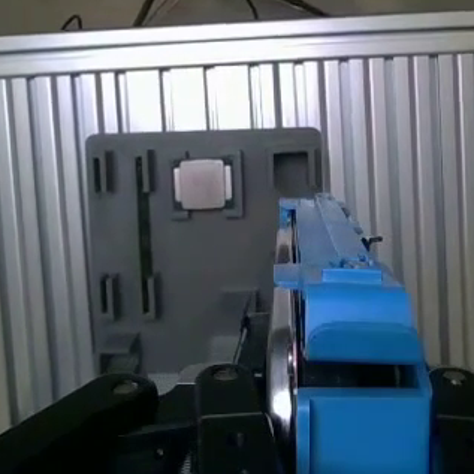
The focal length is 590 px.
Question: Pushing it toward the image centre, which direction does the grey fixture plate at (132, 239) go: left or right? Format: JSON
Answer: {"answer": "right"}

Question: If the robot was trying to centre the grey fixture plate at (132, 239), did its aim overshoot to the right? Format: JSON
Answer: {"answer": "yes"}

